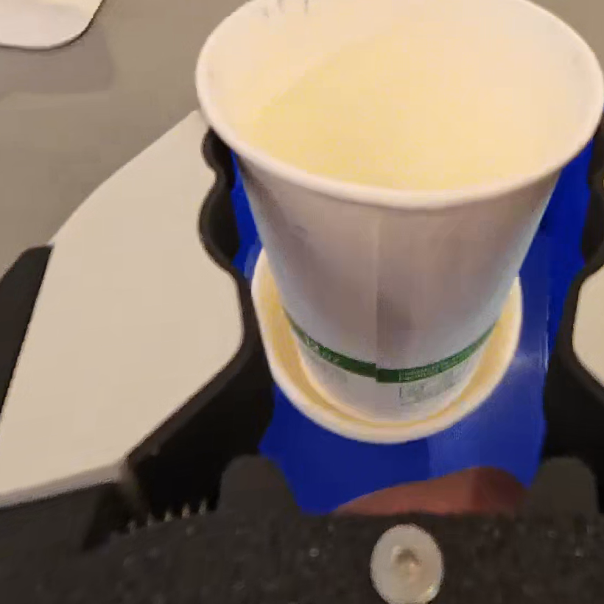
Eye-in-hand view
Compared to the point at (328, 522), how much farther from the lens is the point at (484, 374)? 117 mm
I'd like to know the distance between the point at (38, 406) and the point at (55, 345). 8 mm
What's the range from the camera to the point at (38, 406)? 77 mm
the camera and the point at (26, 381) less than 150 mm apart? yes
